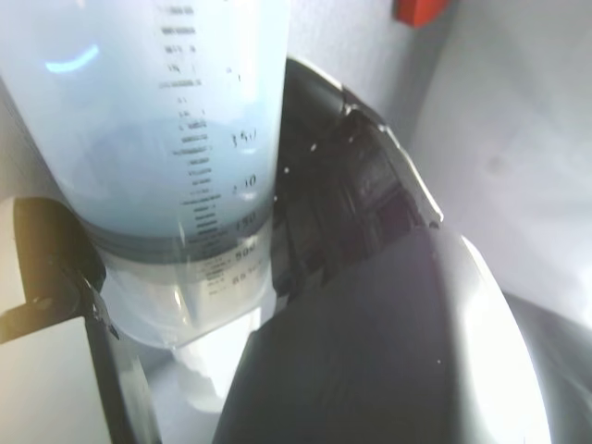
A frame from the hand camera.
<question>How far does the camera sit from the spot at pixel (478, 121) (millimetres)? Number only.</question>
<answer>286</answer>
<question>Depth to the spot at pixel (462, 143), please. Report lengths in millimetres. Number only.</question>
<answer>301</answer>
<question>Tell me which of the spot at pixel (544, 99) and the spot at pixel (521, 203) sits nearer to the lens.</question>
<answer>spot at pixel (544, 99)</answer>
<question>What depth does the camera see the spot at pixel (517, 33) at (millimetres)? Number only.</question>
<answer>248</answer>
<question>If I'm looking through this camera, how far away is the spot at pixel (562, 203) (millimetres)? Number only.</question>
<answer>281</answer>
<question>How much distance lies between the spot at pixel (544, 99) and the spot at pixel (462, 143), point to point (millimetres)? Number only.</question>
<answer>72</answer>
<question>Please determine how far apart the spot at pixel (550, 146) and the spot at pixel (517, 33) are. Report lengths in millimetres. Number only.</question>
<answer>101</answer>
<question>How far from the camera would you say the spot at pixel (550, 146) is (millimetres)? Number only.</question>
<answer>267</answer>
